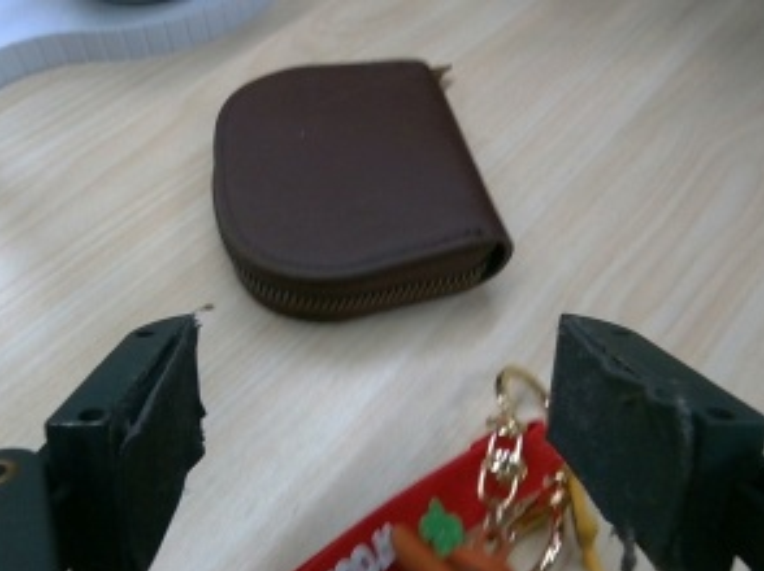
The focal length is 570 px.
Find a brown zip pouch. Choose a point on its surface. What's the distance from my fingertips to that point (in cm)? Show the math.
Where the fingertips would meet: at (377, 349), depth ~ 11.4 cm
Brown zip pouch: at (344, 182), depth ~ 18.3 cm
Ahead = object depth - fingertip depth = 18.3 - 11.4 = 6.9 cm
Right of the fingertips ~ -0.5 cm
Down from the fingertips ~ -4.9 cm
Distance = sqrt(ahead**2 + right**2 + down**2) = sqrt(6.9**2 + (-0.5)**2 + (-4.9)**2) = 8.5 cm
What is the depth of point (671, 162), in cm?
22.2
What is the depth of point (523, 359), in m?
0.169
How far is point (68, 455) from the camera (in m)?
0.065
